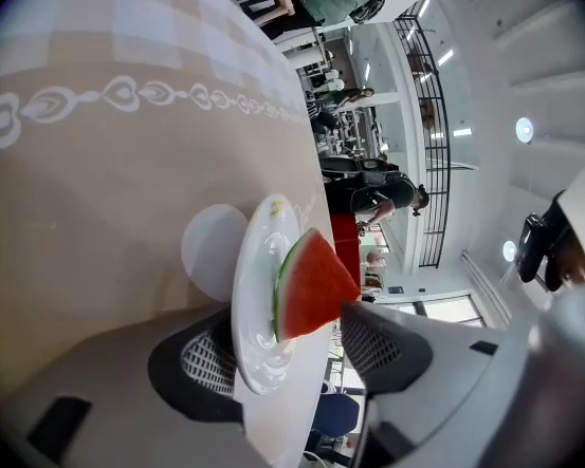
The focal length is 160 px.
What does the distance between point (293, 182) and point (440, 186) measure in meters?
5.17

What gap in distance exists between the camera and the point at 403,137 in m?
3.11

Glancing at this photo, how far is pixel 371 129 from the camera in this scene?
3.26 metres

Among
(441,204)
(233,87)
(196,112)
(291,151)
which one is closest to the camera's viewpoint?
(196,112)

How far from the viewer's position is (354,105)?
9.590ft

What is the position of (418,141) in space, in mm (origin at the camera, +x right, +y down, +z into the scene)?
(3102, -2234, 2891)

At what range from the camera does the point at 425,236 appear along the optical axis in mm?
3815

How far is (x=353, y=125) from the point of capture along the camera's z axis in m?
3.38

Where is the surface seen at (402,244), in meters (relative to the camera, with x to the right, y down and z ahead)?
(3.356, 0.371, 4.302)

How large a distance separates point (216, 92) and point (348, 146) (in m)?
4.51

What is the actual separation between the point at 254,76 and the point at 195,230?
0.17 m

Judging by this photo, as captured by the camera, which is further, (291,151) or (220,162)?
(291,151)

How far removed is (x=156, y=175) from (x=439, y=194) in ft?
17.24

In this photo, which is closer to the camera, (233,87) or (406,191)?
(233,87)

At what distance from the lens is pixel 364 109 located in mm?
3116

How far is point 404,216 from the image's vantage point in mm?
3908

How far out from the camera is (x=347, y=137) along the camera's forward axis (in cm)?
360.4

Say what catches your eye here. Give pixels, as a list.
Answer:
- watermelon (313, 282)
- plate (254, 314)
